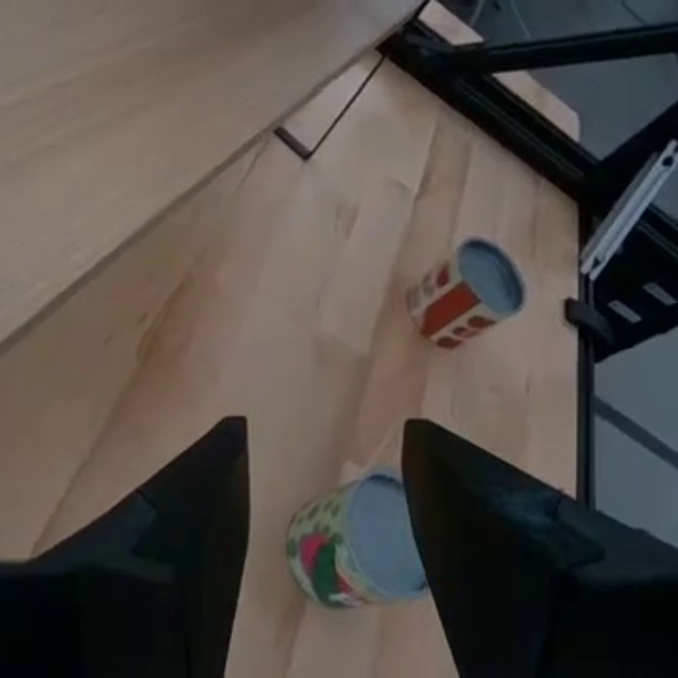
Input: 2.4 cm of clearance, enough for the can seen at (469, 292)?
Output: No
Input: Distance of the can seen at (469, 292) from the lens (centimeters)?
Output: 41.8 cm
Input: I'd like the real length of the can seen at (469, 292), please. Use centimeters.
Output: 8.5 cm
